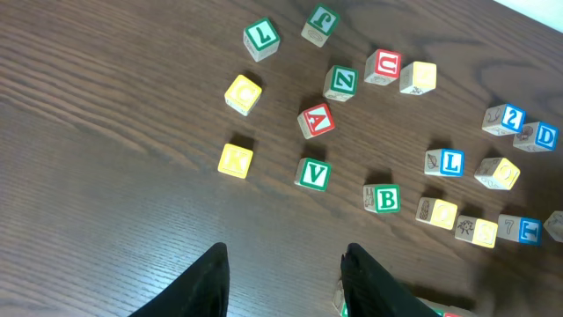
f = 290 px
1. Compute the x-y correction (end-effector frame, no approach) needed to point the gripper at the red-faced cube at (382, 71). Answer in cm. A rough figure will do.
right: 11 centimeters, then up: 2 centimeters
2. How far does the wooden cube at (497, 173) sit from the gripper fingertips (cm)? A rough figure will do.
36 centimeters
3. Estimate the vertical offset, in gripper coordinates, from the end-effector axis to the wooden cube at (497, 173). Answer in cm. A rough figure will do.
down: 9 centimeters
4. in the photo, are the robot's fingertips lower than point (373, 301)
no
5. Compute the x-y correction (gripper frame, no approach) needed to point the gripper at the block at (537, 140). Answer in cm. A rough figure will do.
right: 32 centimeters, then down: 6 centimeters
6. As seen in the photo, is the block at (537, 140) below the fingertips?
no
